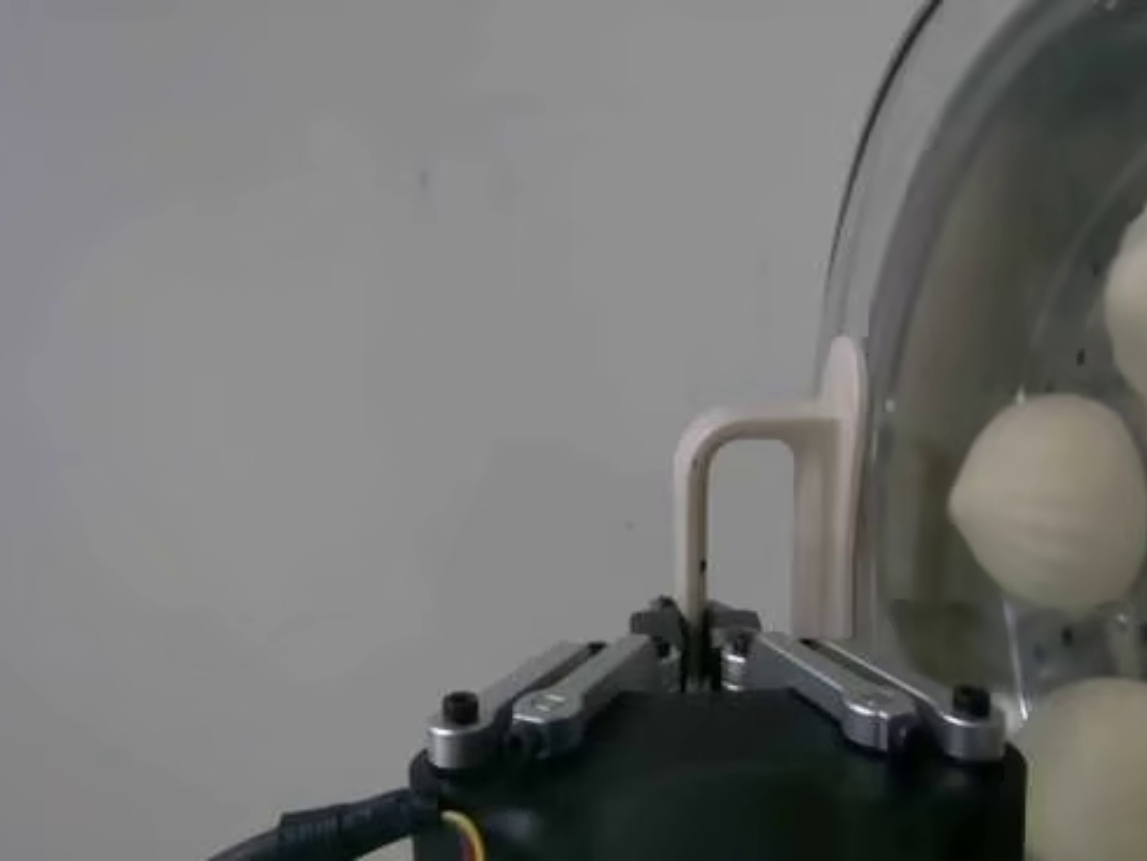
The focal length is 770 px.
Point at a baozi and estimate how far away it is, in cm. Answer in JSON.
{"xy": [1052, 497], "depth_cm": 25.6}
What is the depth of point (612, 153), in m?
0.490
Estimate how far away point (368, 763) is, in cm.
57.1
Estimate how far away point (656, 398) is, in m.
0.520
